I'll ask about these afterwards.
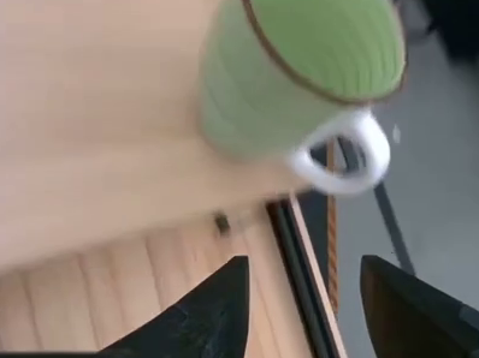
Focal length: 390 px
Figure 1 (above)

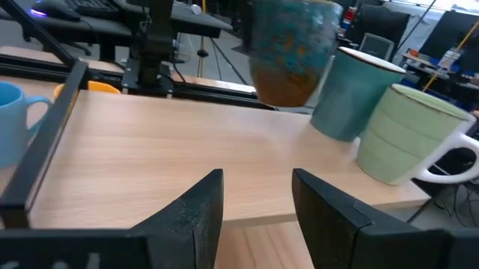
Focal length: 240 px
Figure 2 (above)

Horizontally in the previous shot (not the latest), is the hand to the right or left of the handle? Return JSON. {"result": "left"}
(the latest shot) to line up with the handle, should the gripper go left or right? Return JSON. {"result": "right"}
